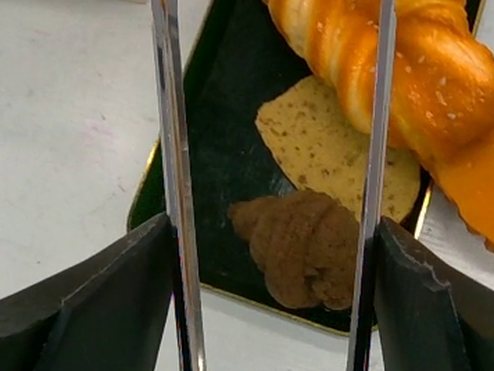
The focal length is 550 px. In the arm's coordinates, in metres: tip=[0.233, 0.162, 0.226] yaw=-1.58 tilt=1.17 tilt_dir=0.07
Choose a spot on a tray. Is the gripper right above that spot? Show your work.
Tray: pixel (242, 64)
Where the gripper would land: (331, 276)
Gap right in the picture ≈ -0.067 m
Gap up in the picture ≈ 0.153 m
Picture right, in the arm's axes = (cos(yaw), sin(yaw)) = (cos(-1.58), sin(-1.58)) = (-0.009, -1.000)
Picture up, in the arm's axes = (-sin(yaw), cos(yaw)) = (1.000, -0.009)
Move = gap right · picture right + gap up · picture up = -0.067 · (-0.009, -1.000) + 0.153 · (1.000, -0.009) = (0.154, 0.066) m
Target = tip + move = (0.233, 0.162) + (0.154, 0.066) = (0.387, 0.228) m
Distance to move = √(0.154² + 0.066²) = 0.168 m
Lined up (within 0.02 m)? 0.168 ≥ 0.02, so no
